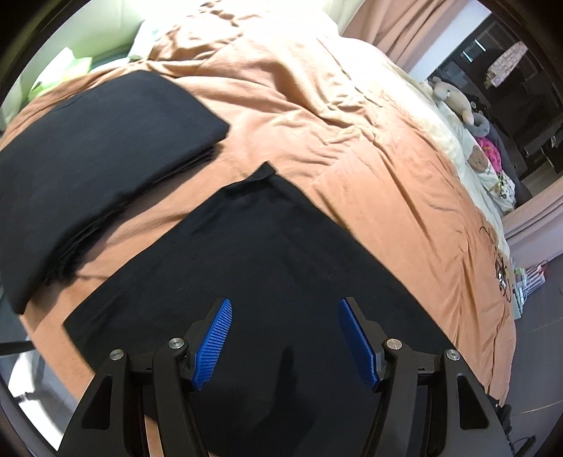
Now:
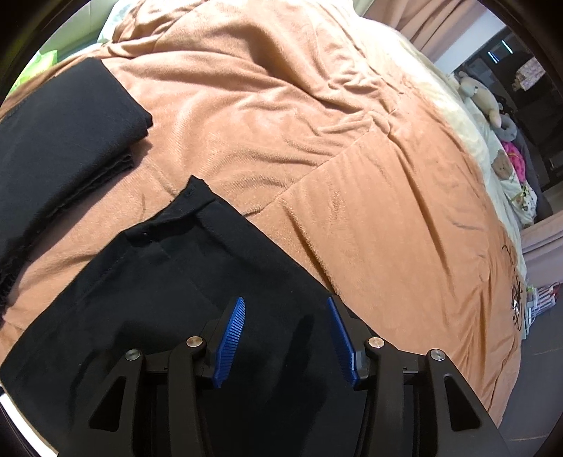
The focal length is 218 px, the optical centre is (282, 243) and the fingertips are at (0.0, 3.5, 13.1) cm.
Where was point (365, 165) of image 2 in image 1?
[359, 165]
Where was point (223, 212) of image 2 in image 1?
[286, 184]
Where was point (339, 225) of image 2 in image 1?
[350, 201]
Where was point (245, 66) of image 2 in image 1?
[272, 93]
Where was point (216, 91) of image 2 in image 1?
[255, 111]
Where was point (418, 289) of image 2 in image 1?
[408, 248]
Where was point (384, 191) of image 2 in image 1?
[374, 182]
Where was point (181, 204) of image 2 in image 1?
[259, 174]
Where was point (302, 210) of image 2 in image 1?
[326, 192]
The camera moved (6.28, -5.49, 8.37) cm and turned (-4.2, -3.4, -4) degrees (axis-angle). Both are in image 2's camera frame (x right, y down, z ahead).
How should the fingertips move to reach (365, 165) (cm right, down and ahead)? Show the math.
In image 1: (359, 165)
Lens distortion: too large to triangulate
Depth by eye ≈ 24.6 cm
Right of the camera ≈ 10.4 cm
Down from the camera ≈ -9.8 cm
From the fingertips = (right, down, depth) - fingertips = (10.4, -9.8, 24.6) - (0.0, 3.5, 13.1) = (10.4, -13.3, 11.5) cm
Between the fingers? no
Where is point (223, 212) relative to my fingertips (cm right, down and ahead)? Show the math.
In image 1: (286, 184)
Lens distortion: small
With the camera's turn undone = (286, 184) rotated by (4.2, 3.4, 4) degrees = (304, 167)
Disparity in x = 304 - 223 = 81 px
Pixels from centre = 304 - 282 = 22 px
Depth = (focal length × move right - pixels from centre × move ahead) / disparity = (218 × 6.28 - 22 × 8.37) / 81 = (1369.04 - 184.14) / 81 = 1184.9 / 81 = 14.6 cm
Right of the camera = (x - centre x) × depth / focal length = (223 - 282) × 14.6 / 218 = -4.0 cm
Down from the camera = (y - centre y) × depth / focal length = (212 - 243) × 14.6 / 218 = -2.1 cm
From the fingertips = (right, down, depth) - fingertips = (-4.0, -2.1, 14.6) - (0.0, 3.5, 13.1) = (-4.0, -5.6, 1.5) cm
Between the fingers? no
